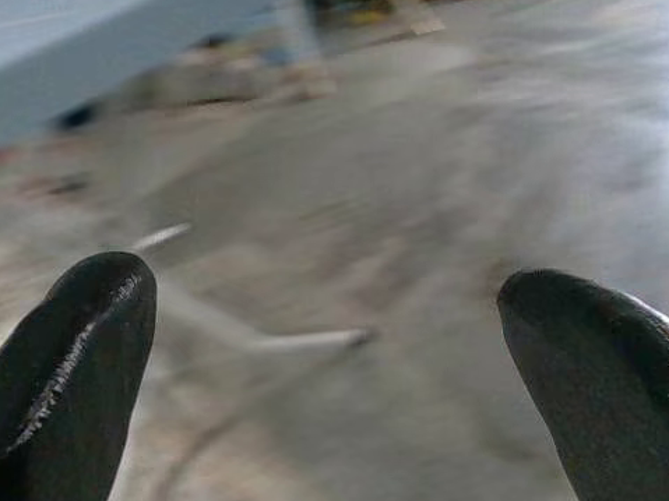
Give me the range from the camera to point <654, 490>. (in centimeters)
That's 6.6 cm.
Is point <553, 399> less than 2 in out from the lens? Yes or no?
No.
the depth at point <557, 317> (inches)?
Roughly 3.5 in.
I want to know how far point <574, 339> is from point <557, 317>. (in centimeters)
Approximately 0.6 cm.
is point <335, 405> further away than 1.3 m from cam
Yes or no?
No.
